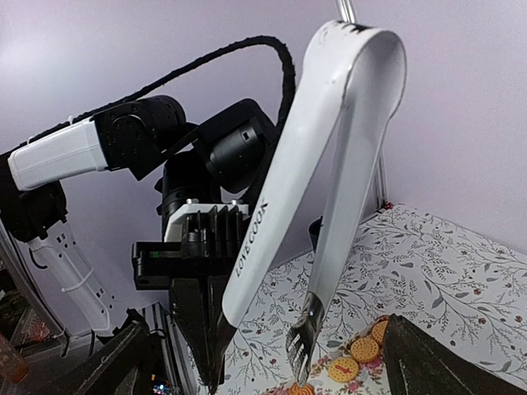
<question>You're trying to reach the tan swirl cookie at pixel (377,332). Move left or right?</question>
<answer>Right, judging by the image.</answer>
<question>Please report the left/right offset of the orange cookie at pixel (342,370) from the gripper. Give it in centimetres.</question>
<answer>Looks like 12.2 cm to the right.</answer>
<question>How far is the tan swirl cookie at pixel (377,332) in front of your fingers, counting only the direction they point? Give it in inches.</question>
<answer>About 8.3 in.</answer>
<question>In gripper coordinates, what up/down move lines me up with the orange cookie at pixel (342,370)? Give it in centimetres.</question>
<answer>It's 31.7 cm down in the gripper's frame.</answer>
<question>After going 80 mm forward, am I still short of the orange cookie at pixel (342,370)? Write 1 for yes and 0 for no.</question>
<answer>1</answer>
